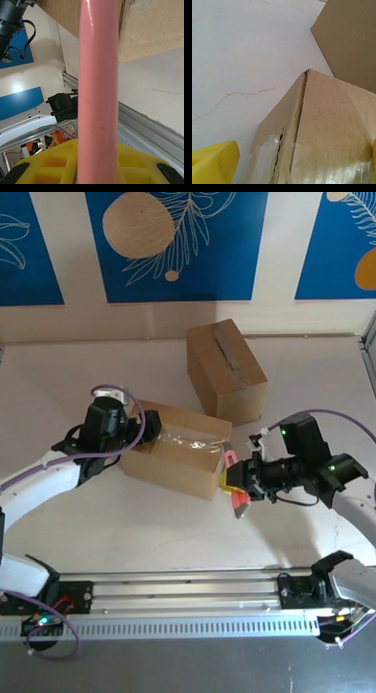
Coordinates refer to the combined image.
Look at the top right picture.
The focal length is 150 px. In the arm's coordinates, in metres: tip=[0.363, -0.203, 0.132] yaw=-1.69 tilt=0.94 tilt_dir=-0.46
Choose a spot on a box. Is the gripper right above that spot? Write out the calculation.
Box: pixel (374, 42)
Going straight down, the gripper lands at: (304, 147)
Gap right in the image ≈ 0.138 m
Gap up in the image ≈ 0.159 m
Image right, in the arm's axes = (cos(yaw), sin(yaw)) = (cos(-1.69), sin(-1.69)) = (-0.119, -0.993)
Image up, in the arm's axes = (-sin(yaw), cos(yaw)) = (0.993, -0.119)
Move = gap right × image right + gap up × image up = 0.138 × (-0.119, -0.993) + 0.159 × (0.993, -0.119) = (0.141, -0.156) m
New position = tip + move = (0.363, -0.203) + (0.141, -0.156) = (0.504, -0.359) m
Distance to move = √(0.141² + (-0.156)²) = 0.210 m
Lined up (within 0.02 m)? 0.210 ≥ 0.02, so no
